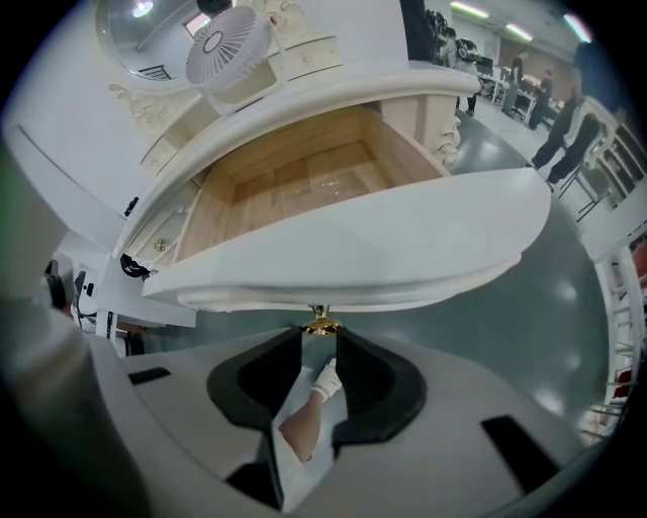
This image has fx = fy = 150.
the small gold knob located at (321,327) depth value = 0.116 m
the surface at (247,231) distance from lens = 0.244 m
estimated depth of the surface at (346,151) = 0.251 m
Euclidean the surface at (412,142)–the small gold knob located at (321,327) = 0.188 m
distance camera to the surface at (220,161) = 0.229 m
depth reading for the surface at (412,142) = 0.113 m
